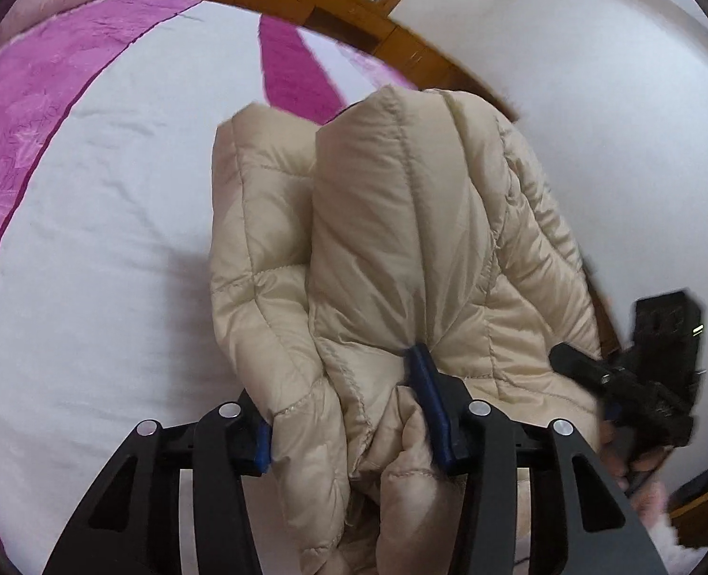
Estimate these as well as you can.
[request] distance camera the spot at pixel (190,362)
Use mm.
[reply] 136 millimeters
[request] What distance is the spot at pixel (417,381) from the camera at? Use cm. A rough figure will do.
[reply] 10 centimeters
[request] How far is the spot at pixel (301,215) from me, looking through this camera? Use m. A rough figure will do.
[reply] 0.11 meters
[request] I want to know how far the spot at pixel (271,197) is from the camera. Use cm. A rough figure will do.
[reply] 10 centimeters
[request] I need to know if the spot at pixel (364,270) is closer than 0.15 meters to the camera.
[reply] yes
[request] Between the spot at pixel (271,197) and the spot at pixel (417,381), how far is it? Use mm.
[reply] 86 millimeters
